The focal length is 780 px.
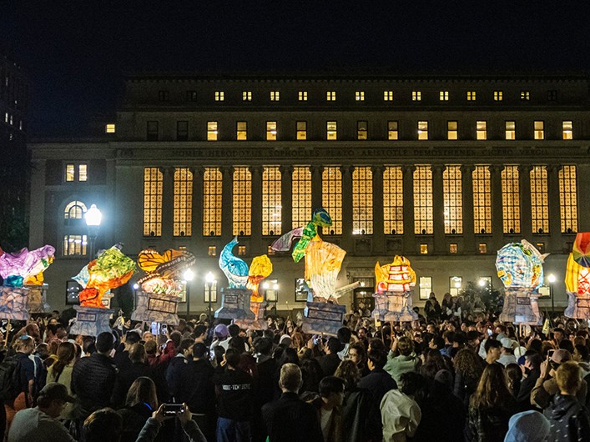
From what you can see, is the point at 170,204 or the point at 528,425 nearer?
the point at 528,425

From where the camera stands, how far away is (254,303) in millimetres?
22584

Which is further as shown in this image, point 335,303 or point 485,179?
point 485,179

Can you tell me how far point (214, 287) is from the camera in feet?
201

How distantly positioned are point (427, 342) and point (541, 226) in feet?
164

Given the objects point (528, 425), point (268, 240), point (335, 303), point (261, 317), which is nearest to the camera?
point (528, 425)

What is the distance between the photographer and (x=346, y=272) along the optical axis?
61.0 metres

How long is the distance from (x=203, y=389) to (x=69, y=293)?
53410 millimetres

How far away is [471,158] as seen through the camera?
2473 inches

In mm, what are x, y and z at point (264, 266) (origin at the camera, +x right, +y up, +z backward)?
(-939, -1384, -23659)

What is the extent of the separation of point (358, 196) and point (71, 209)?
77.2ft

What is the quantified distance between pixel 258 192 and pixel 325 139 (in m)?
6.92

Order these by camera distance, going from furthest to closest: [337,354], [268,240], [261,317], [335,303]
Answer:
1. [268,240]
2. [261,317]
3. [335,303]
4. [337,354]

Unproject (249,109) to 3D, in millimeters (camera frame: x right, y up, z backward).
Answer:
(-3661, 9055, -63223)

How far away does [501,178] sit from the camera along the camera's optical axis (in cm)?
6280

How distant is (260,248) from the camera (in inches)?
2437

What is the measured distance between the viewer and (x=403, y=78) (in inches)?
2514

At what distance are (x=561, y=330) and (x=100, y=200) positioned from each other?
2031 inches

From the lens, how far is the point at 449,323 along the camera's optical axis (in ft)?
75.2

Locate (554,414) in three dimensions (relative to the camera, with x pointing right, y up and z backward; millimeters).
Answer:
(2536, -1896, -7554)

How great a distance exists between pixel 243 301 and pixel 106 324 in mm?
3482

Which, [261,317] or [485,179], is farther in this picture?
[485,179]

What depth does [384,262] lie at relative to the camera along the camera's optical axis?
6152 cm
